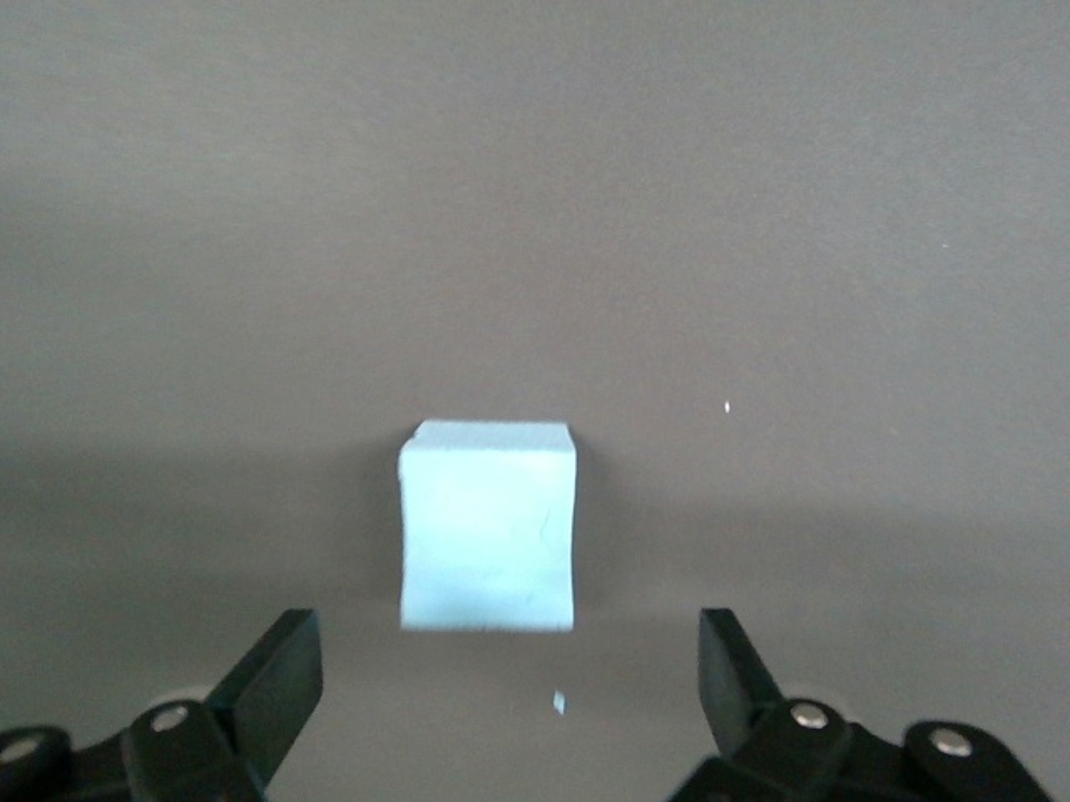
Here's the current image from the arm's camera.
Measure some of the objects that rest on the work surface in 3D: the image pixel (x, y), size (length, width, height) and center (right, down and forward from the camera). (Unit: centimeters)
light blue foam block: [487, 505]; [6.5, 5.7, 5.8]; [-1.7, 4.2, 24.4] cm

